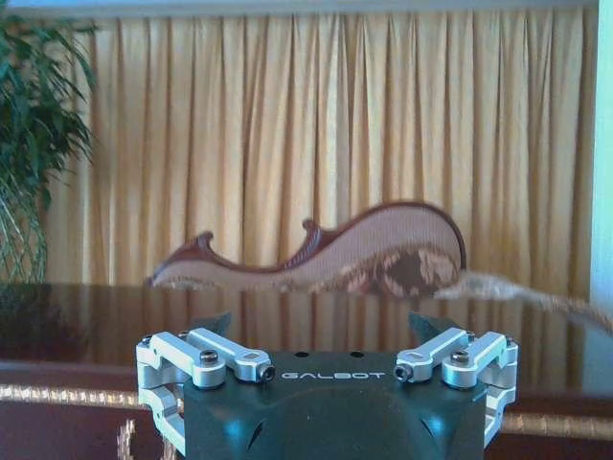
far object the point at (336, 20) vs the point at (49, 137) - the point at (336, 20)
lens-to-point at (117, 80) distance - 2.59m
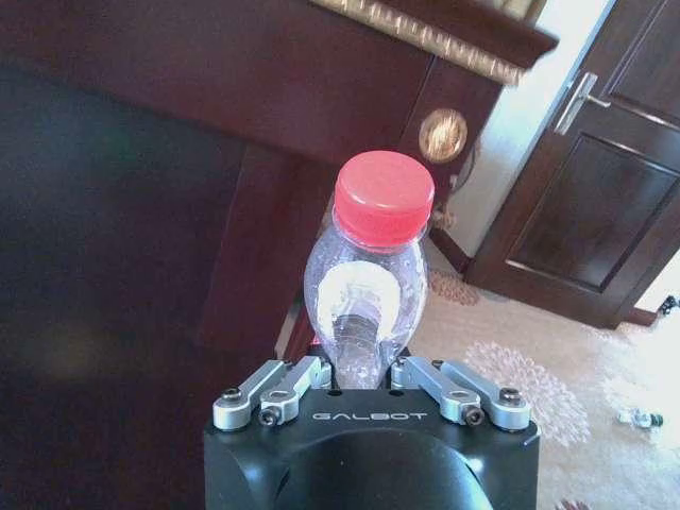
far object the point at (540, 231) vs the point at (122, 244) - the point at (540, 231)
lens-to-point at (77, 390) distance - 0.74m
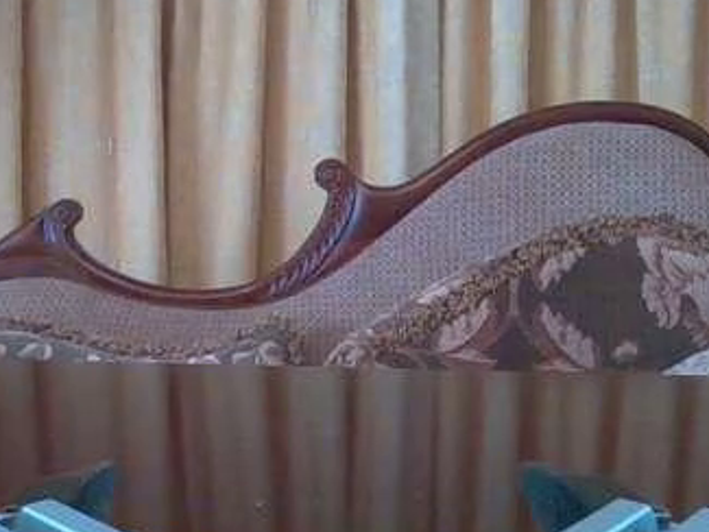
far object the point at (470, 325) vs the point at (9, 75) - the point at (9, 75)
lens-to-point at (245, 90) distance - 2.22m
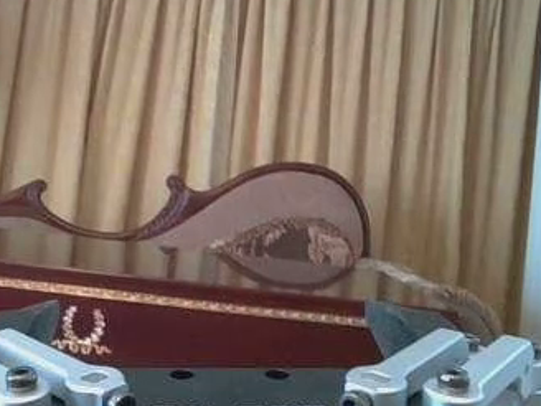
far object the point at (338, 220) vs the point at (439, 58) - the point at (439, 58)
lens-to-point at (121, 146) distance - 3.11m
